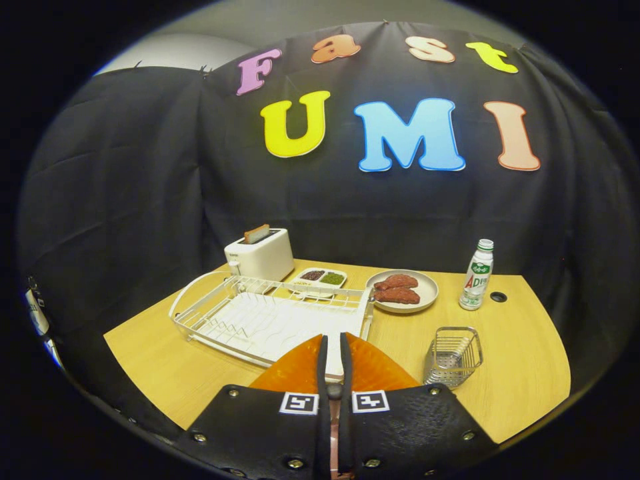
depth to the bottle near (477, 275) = 0.399 m.
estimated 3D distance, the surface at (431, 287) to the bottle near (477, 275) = 0.163 m.
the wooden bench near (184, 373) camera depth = 0.300 m.
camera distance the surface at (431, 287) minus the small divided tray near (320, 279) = -0.131 m.
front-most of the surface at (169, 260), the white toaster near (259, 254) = The white toaster near (259, 254).
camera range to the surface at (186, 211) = 0.972 m.
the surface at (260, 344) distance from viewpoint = 0.402 m.
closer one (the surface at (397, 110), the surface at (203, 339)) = The surface at (203, 339).
